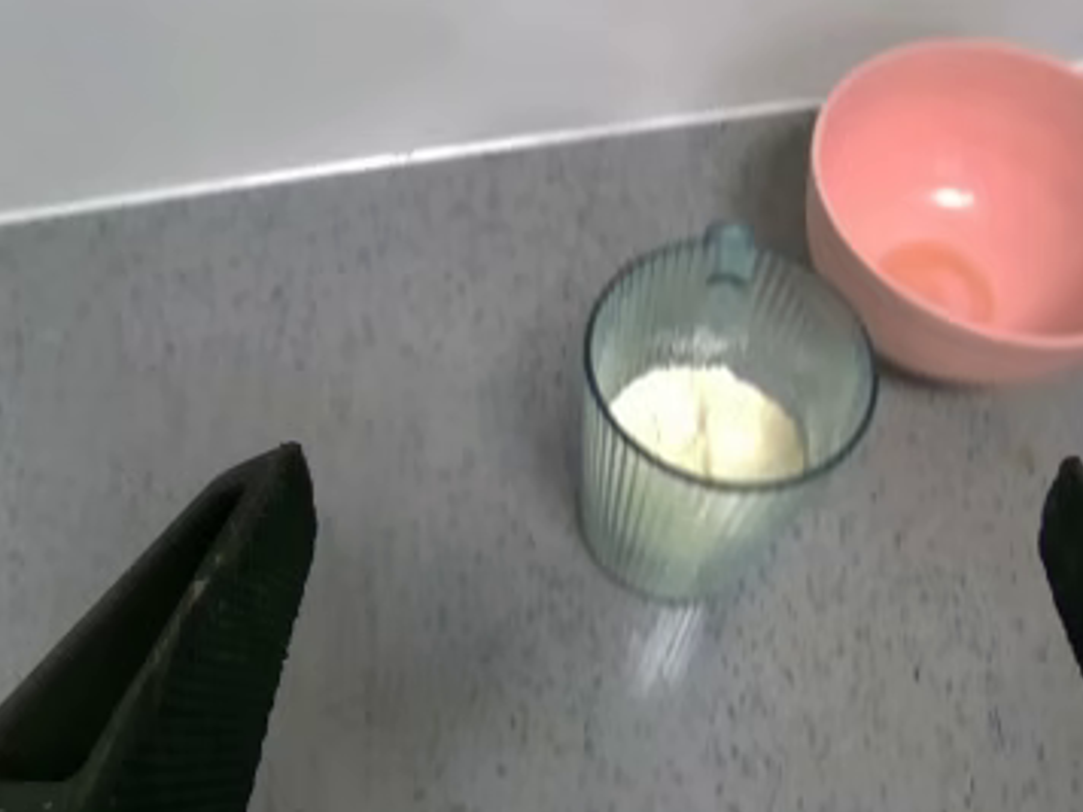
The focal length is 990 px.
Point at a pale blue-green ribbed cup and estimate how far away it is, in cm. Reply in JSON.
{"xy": [713, 302], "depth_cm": 30.2}
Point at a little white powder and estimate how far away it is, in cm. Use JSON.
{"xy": [701, 418], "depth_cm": 32.0}
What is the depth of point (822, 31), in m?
0.432
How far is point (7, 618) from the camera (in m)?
0.337
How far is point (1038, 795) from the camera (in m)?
0.340
